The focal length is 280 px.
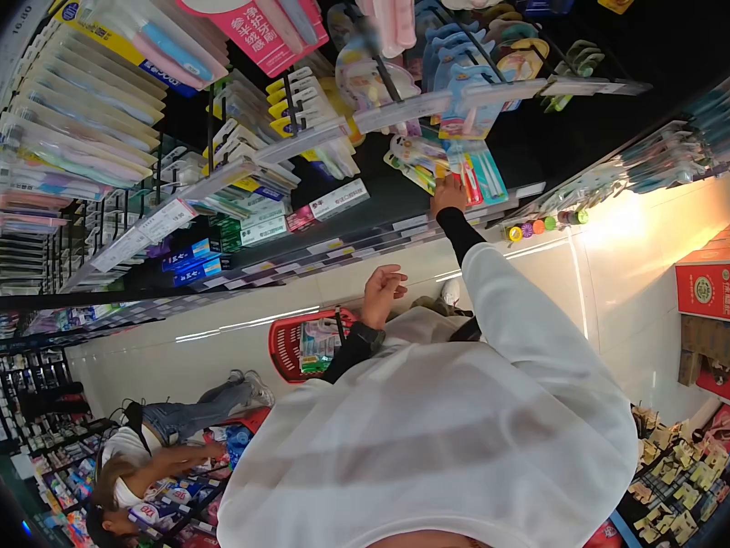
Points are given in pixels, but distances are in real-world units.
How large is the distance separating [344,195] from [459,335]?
1.426 feet

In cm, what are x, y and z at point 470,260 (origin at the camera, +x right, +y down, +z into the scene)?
(16.4, -1.9, 41.8)

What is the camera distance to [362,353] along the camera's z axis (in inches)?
19.35

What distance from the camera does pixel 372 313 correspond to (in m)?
0.507

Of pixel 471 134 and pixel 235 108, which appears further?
pixel 471 134

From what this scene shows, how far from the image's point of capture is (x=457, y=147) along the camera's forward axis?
0.666 m

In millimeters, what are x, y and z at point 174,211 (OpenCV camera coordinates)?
(-243, -77, 293)

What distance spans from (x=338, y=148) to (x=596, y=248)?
1896mm

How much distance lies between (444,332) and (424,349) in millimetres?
110

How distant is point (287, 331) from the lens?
136.2 centimetres

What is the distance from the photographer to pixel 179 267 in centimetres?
76.2

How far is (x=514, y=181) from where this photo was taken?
650 millimetres

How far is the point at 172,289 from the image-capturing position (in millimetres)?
830

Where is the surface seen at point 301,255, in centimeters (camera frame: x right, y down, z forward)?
(-18.2, -5.3, 78.8)

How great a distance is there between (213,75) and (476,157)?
2.156 ft

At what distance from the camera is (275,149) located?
0.254m

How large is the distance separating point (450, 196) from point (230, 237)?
0.605 m

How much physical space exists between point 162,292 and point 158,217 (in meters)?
0.753

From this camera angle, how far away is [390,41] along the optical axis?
7.61 inches
